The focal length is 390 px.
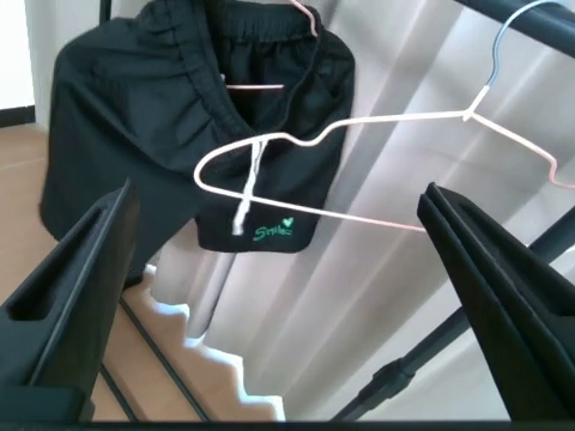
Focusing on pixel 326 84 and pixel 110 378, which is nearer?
pixel 326 84

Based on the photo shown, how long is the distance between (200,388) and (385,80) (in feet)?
3.439

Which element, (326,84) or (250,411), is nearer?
(326,84)

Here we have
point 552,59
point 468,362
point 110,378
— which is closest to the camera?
point 552,59

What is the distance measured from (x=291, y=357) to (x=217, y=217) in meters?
0.569

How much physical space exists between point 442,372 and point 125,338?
3.123ft

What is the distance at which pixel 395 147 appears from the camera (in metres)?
0.649

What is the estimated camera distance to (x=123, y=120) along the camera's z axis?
457 mm

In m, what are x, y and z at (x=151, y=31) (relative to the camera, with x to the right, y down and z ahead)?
(-0.161, -0.217, 0.440)

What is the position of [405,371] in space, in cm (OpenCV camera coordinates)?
(12.8, 17.2, 43.4)

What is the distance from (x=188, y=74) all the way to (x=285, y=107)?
6.68 inches

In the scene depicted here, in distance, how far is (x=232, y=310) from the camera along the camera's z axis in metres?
1.163

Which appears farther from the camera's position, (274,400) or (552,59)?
(274,400)

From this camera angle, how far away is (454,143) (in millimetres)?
598

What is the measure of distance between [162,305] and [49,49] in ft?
3.696

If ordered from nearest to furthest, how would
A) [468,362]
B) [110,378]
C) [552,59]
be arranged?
1. [552,59]
2. [468,362]
3. [110,378]

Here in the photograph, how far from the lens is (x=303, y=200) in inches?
28.32

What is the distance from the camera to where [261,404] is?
1.243 metres

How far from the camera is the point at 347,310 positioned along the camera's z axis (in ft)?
3.008

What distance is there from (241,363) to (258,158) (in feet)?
3.069

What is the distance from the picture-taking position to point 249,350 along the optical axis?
1.225m

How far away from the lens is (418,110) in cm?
60.4

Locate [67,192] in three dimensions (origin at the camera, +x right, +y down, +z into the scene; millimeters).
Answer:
(-329, -35, 545)
